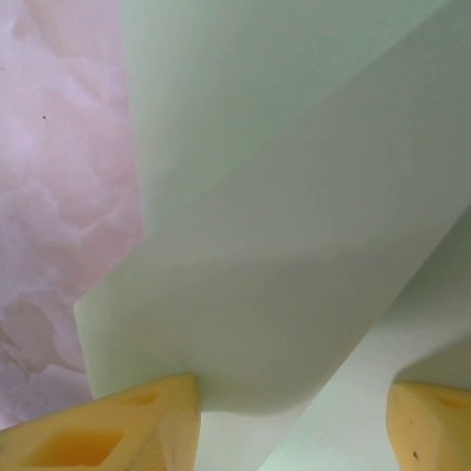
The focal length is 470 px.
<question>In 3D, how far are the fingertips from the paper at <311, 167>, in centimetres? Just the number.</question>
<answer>4.7</answer>
